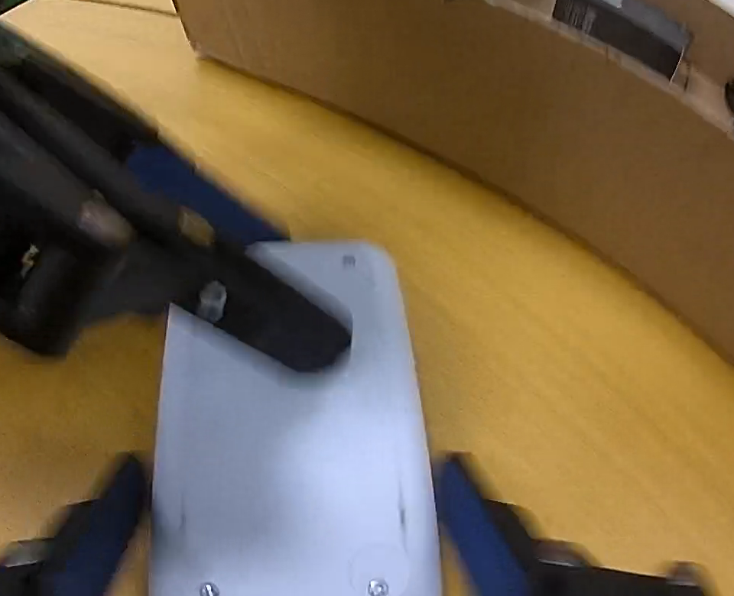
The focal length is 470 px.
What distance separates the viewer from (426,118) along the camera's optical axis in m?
0.175

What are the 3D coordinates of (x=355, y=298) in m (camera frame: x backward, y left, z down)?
(-0.134, 0.003, 0.000)

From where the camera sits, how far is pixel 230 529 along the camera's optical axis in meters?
0.091

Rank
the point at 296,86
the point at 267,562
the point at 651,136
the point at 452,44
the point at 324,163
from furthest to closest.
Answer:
the point at 296,86 > the point at 324,163 > the point at 452,44 > the point at 651,136 > the point at 267,562

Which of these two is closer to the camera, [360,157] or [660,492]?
[660,492]

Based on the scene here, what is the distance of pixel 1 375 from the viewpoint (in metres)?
0.122

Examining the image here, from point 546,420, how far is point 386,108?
0.134 meters

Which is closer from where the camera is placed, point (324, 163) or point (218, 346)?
point (218, 346)

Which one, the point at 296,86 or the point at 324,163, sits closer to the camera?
the point at 324,163

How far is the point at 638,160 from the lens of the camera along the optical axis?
12.3 centimetres

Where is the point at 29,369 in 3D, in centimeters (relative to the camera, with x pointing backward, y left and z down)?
(-12.5, 11.1, 2.3)

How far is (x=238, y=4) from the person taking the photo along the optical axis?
0.582 ft

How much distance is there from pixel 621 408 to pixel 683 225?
0.207ft

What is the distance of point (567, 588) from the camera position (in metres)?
0.062

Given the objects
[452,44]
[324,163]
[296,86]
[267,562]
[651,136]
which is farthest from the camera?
[296,86]

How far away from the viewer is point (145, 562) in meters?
0.099

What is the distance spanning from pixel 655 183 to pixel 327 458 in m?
0.127

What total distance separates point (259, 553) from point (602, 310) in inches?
5.50

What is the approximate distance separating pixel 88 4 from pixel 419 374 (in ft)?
1.455

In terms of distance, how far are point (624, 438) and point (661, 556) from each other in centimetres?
4.2

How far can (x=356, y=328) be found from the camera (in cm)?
12.8

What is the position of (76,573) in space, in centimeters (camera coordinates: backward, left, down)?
(-6.1, 5.0, 4.9)

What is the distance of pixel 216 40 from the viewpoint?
0.212m
